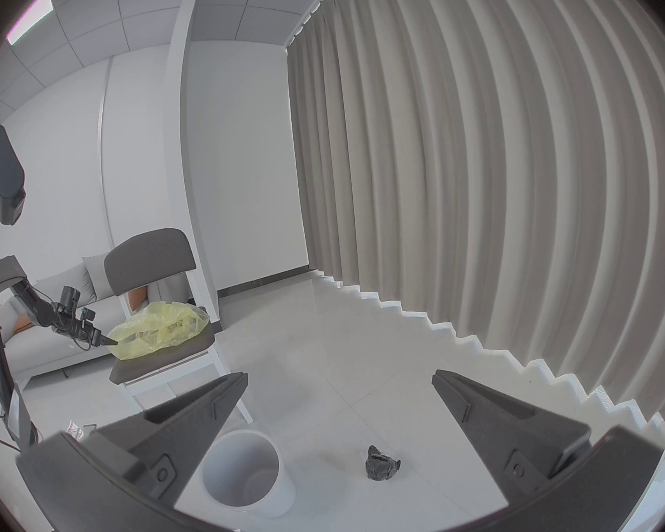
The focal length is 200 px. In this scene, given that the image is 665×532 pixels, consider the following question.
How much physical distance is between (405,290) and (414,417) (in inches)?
32.18

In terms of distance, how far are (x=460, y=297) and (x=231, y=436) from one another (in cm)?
116.6

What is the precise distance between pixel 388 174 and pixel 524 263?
0.94 metres

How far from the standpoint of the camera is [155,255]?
2.258 feet

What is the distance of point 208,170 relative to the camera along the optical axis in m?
1.77

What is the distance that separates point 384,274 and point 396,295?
0.20 m

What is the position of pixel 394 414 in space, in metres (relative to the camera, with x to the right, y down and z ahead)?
(0.245, 0.584, 0.659)

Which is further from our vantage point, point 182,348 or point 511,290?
point 511,290

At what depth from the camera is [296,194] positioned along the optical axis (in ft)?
7.62

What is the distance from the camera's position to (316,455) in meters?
0.53

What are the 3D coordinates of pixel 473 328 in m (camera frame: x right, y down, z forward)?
(0.783, 0.342, 0.944)

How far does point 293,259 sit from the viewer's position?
2.44 m

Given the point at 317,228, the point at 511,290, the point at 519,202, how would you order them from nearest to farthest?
1. the point at 519,202
2. the point at 511,290
3. the point at 317,228

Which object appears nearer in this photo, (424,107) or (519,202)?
(519,202)

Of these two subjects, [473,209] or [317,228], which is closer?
[473,209]

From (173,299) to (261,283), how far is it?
1.13 m

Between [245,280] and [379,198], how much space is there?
167.0 cm

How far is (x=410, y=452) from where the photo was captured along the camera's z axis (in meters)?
0.50

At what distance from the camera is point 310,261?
2.54m

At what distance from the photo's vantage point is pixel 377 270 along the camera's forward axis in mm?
1494

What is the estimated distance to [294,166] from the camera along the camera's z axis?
224.2 centimetres

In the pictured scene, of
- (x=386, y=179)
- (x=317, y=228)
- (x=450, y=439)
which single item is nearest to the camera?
(x=450, y=439)

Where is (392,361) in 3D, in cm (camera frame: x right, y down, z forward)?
(31.1, 49.1, 95.7)
